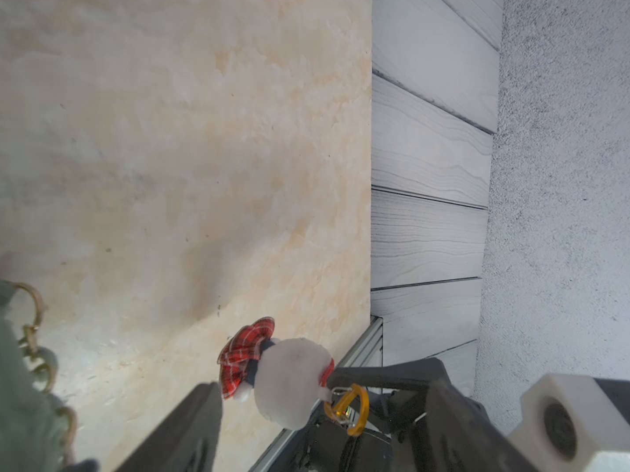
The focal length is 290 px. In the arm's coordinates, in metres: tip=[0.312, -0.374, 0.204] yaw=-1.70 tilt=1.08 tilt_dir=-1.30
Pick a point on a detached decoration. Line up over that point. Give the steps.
Detached decoration: pixel (286, 382)
Where the gripper would land: (67, 290)
Error right in the image: about 0.068 m
Error up in the image: about -0.057 m
Image right, in the arm's axes = (cos(yaw), sin(yaw)) = (cos(-1.70), sin(-1.70)) = (-0.129, -0.992)
Image up, in the arm's axes = (-sin(yaw), cos(yaw)) = (0.992, -0.129)
Move = error right * image right + error up * image up = 0.068 * (-0.129, -0.992) + (-0.057) * (0.992, -0.129) = (-0.065, -0.060) m
Target = tip + move = (0.312, -0.374) + (-0.065, -0.060) = (0.247, -0.434) m
Length of the move = sqrt((-0.065)^2 + (-0.060)^2) = 0.088 m
Lined up already (within 0.02 m)? 0.088 >= 0.02, so no
